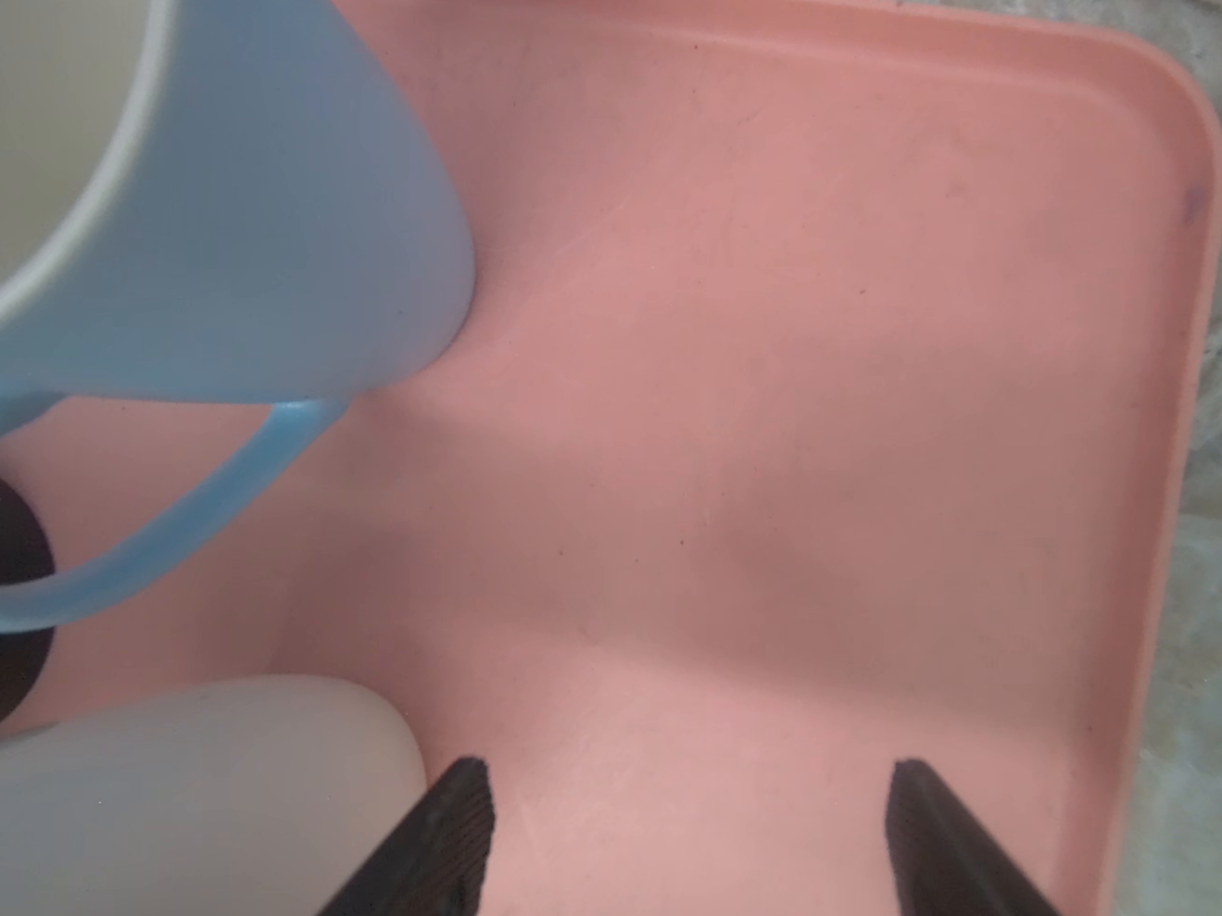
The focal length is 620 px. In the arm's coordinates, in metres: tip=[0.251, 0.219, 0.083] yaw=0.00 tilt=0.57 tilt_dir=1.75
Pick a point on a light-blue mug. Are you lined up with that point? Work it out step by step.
Light-blue mug: at (233, 171)
Where the gripper would land: (729, 672)
Offset right in the image ≈ -0.063 m
Offset up in the image ≈ 0.083 m
Image right, in the arm's axes = (cos(yaw), sin(yaw)) = (cos(0.00), sin(0.00)) = (1.000, 0.000)
Image up, in the arm's axes = (-sin(yaw), cos(yaw)) = (0.000, 1.000)
Move = offset right · image right + offset up · image up = -0.063 · (1.000, 0.000) + 0.083 · (0.000, 1.000) = (-0.063, 0.083) m
Target = tip + move = (0.251, 0.219) + (-0.063, 0.083) = (0.188, 0.302) m
Distance to move = √((-0.063)² + 0.083²) = 0.104 m
Lined up (within 0.02 m)? 0.104 ≥ 0.02, so no
